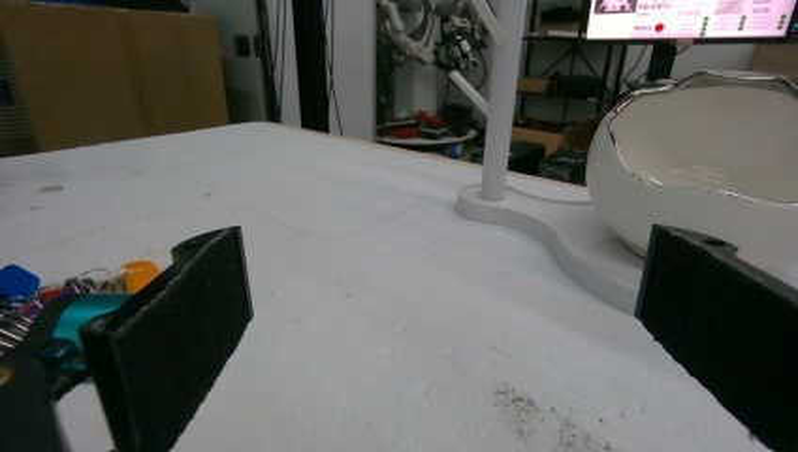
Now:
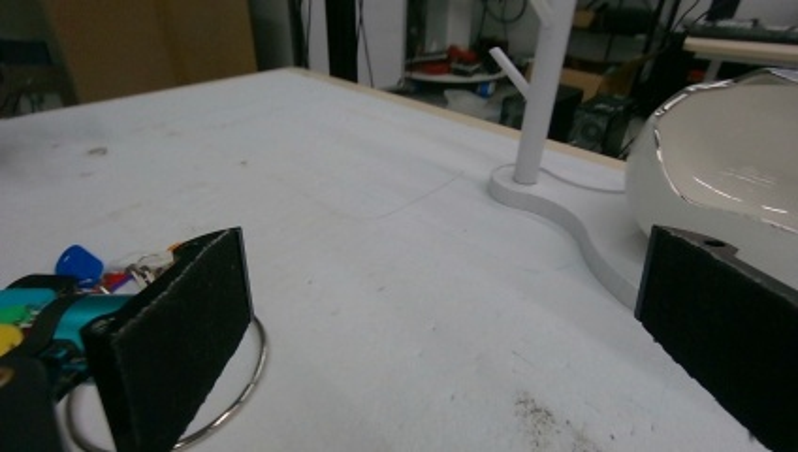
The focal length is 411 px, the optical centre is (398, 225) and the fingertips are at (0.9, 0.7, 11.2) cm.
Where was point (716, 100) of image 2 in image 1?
[661, 103]
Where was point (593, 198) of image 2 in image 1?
[562, 209]
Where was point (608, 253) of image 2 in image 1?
[581, 252]
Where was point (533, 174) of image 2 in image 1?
[500, 191]
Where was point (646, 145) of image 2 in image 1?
[601, 150]
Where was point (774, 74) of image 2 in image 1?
[709, 74]
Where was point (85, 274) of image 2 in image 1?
[17, 291]
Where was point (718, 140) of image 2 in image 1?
[668, 140]
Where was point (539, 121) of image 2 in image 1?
[500, 137]
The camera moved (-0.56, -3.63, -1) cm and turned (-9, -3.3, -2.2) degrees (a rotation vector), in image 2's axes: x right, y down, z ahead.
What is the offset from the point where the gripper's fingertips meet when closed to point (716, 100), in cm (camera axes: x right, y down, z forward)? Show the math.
In image 1: (661, 103)
Lens distortion: small
Without the rotation = (661, 103) rotated by (9, 3.3, 2.2) degrees = (720, 34)
Disparity in y = 34 - 100 = -66 px
Pixels from centre = 34 - 225 = -191 px
Depth = (focal length · move down - pixels from centre · move ahead) / disparity = (411 · (-3.63) - (-191) · (-1)) / (-66) = (-1491.93 - 191) / (-66) = -1682.93 / (-66) = 25.5 cm
Right of the camera ≈ 20.0 cm
Down from the camera ≈ -7.8 cm
From the fingertips = (right, down, depth) - fingertips = (20.0, -7.8, 25.5) - (0.9, 0.7, 11.2) = (19.1, -8.5, 14.3) cm
If I closed now, would that point be between the fingertips? no
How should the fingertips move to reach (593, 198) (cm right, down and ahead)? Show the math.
In image 1: (562, 209)
Lens distortion: small
Without the rotation = (562, 209) rotated by (9, 3.3, 2.2) degrees = (595, 149)
Disparity in y = 149 - 198 = -49 px
Pixels from centre = 149 - 225 = -76 px
Depth = (focal length · move down - pixels from centre · move ahead) / disparity = (411 · (-3.63) - (-76) · (-1)) / (-49) = (-1491.93 - 76) / (-49) = -1567.93 / (-49) = 32.0 cm
Right of the camera = (x - centre x) · depth / focal length = (593 - 398) · 32.0 / 411 = 15.2 cm
Down from the camera = (y - centre y) · depth / focal length = (198 - 225) · 32.0 / 411 = -2.1 cm
From the fingertips = (right, down, depth) - fingertips = (15.2, -2.1, 32.0) - (0.9, 0.7, 11.2) = (14.3, -2.8, 20.8) cm
If I closed now, would that point be between the fingertips? no
